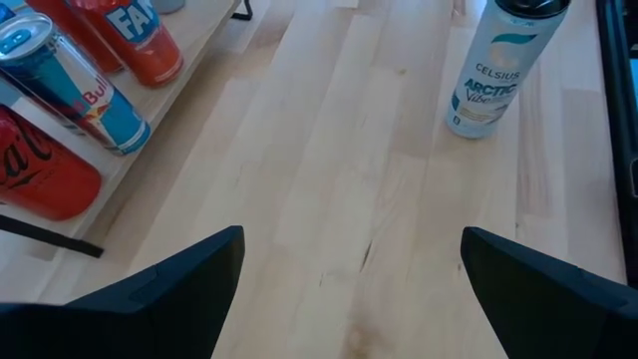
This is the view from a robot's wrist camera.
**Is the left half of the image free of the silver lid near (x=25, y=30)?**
no

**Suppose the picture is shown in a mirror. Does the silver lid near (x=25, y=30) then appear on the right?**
yes

